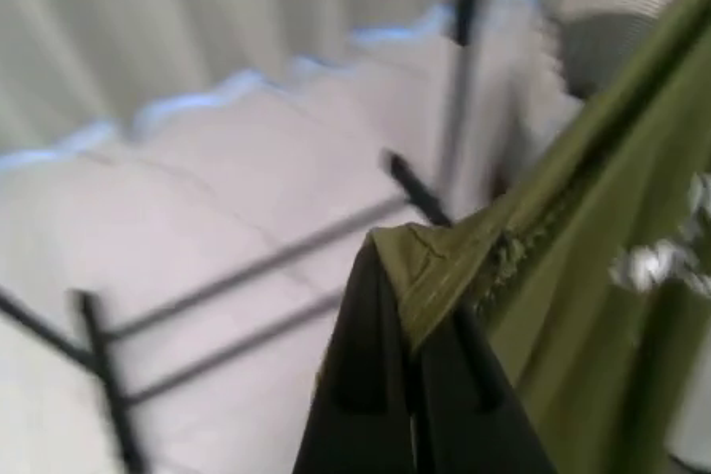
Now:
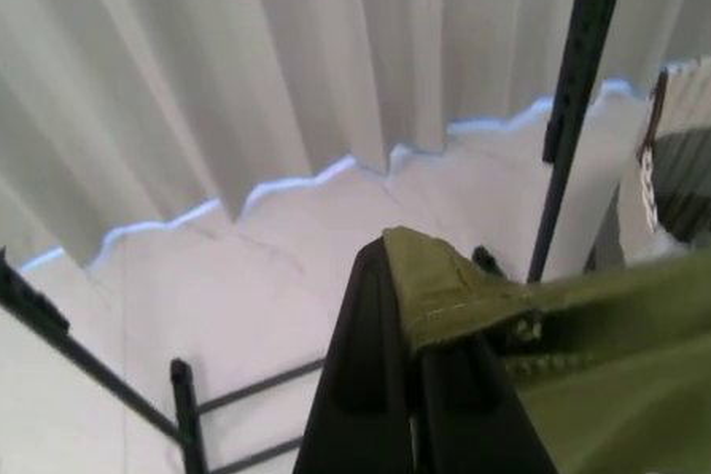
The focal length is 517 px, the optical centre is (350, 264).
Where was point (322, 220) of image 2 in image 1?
[227, 138]
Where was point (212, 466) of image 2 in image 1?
[132, 392]
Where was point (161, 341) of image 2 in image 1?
[60, 270]
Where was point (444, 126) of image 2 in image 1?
[345, 35]
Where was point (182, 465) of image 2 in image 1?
[100, 395]
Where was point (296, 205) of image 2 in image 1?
[199, 125]
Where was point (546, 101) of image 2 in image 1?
[447, 9]
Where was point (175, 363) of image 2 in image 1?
[80, 294]
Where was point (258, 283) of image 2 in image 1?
[164, 207]
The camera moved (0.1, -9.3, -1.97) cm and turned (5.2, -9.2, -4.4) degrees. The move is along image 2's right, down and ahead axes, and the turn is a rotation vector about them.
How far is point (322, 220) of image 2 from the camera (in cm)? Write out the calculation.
Match in image 1: (227, 138)
Lens distortion: small
Corrected for the turn = (227, 138) rotated by (-5.2, 9.2, 4.4) degrees = (321, 184)
Parallax in y = 184 - 220 = -36 px
Pixels from centre = 184 - 264 = -80 px
Depth = (focal length × move down - pixels from centre × move ahead) / parallax = (517 × (-9.3) - (-80) × (-1.97)) / (-36) = (-4808.1 - 157.6) / (-36) = -4965.7 / (-36) = 137.9 cm
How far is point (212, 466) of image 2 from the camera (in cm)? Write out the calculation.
Match in image 1: (132, 392)
Lens distortion: small
Corrected for the turn = (132, 392) rotated by (-5.2, 9.2, 4.4) degrees = (210, 421)
Parallax in y = 421 - 466 = -45 px
Pixels from centre = 421 - 264 = 157 px
Depth = (focal length × move down - pixels from centre × move ahead) / parallax = (517 × (-9.3) - 157 × (-1.97)) / (-45) = (-4808.1 - (-309.29)) / (-45) = -4498.81 / (-45) = 100.0 cm
